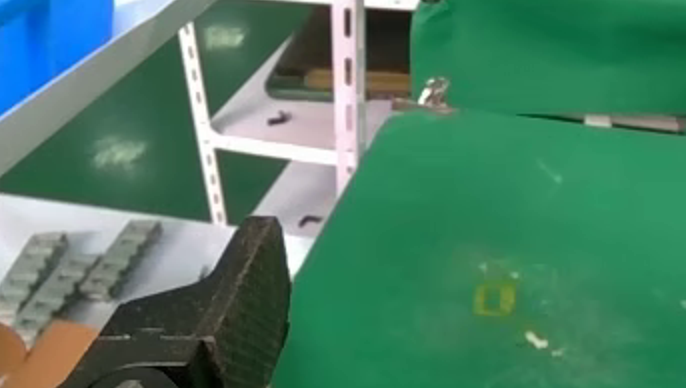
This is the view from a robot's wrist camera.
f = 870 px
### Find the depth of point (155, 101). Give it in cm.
I'd say 253.0 centimeters.

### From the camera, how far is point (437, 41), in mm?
1366 millimeters, roughly.

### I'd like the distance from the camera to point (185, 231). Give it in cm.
The camera is 97.2 centimeters from point (185, 231).

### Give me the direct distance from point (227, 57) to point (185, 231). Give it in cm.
It's about 183.6 centimeters.

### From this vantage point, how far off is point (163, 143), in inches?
It's about 93.0 inches away.

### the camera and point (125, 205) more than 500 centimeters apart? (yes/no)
no

